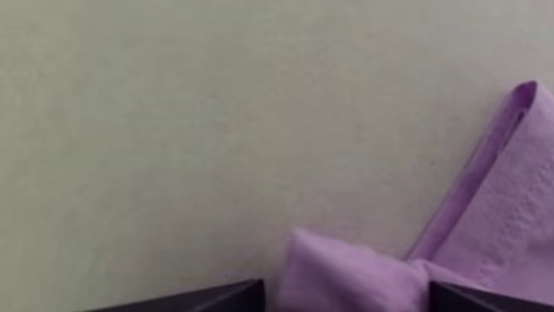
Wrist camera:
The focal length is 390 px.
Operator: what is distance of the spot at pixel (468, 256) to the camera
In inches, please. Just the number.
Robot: 4.5
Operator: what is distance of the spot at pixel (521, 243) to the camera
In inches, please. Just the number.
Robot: 4.4
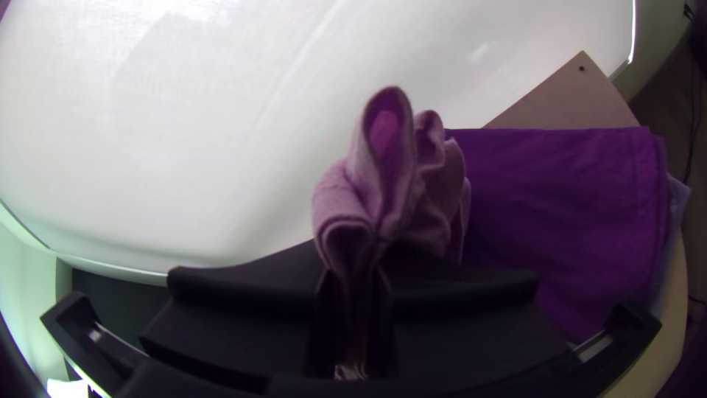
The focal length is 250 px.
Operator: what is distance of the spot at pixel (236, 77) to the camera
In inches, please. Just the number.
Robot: 9.2
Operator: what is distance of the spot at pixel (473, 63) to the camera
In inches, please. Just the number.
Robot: 10.9
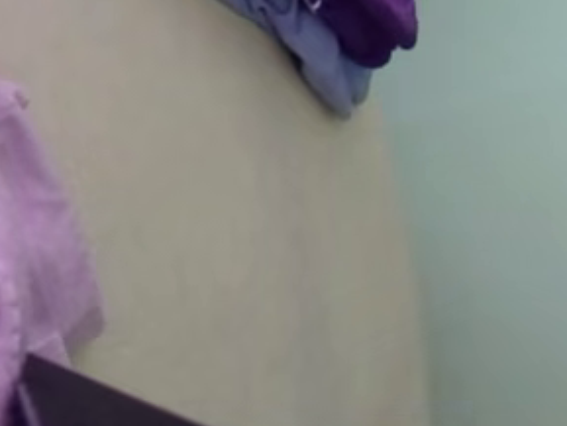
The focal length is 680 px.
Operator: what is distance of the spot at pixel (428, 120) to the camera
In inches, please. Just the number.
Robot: 72.4
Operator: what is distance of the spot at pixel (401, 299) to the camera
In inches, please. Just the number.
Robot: 28.3
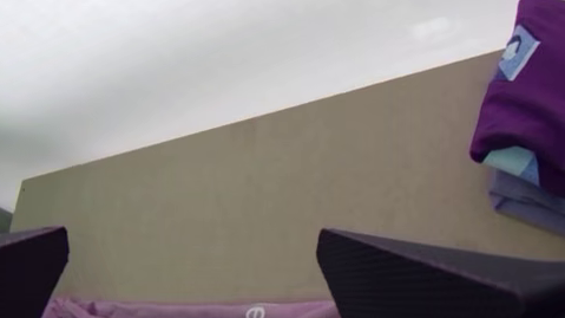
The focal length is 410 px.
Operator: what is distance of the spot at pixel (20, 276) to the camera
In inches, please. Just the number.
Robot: 2.8
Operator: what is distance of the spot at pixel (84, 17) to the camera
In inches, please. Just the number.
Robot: 15.8
